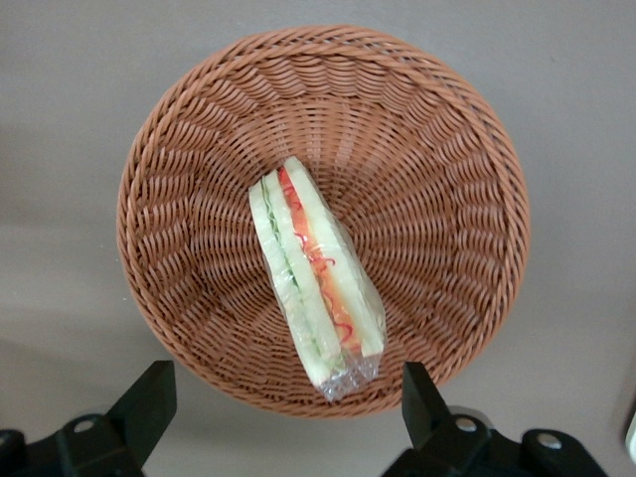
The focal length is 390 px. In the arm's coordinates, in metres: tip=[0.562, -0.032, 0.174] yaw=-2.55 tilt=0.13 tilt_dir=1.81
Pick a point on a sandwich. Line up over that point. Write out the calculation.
Sandwich: pixel (313, 276)
Where the gripper would land: (304, 297)
Offset right in the image ≈ 0.004 m
Offset up in the image ≈ 0.010 m
Image right, in the arm's axes = (cos(yaw), sin(yaw)) = (cos(-2.55), sin(-2.55)) = (-0.830, -0.558)
Image up, in the arm's axes = (-sin(yaw), cos(yaw)) = (0.558, -0.830)
Move = offset right · image right + offset up · image up = 0.004 · (-0.830, -0.558) + 0.010 · (0.558, -0.830) = (0.002, -0.011) m
Goal = tip + move = (0.562, -0.032) + (0.002, -0.011) = (0.564, -0.043) m
Length of the move = √(0.002² + (-0.011)²) = 0.011 m
Lined up before the move (within 0.02 m)? 0.011 < 0.02, so yes
